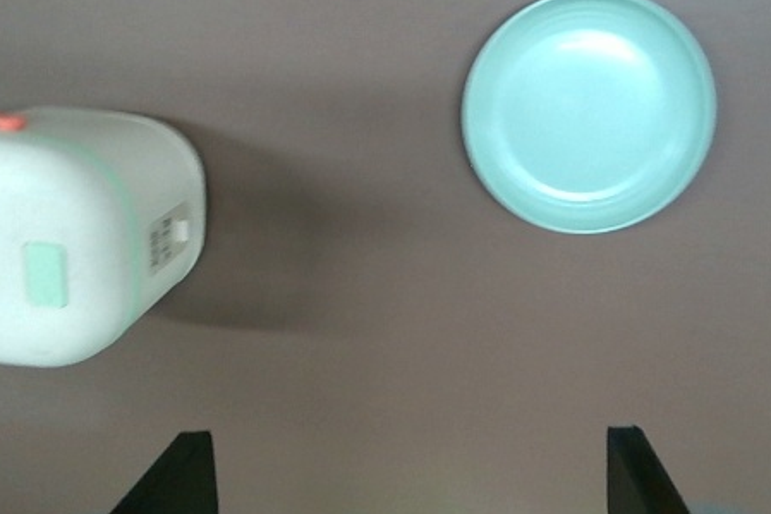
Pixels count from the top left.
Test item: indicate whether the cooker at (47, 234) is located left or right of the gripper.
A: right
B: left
B

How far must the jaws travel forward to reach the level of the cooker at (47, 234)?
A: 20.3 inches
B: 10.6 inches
B

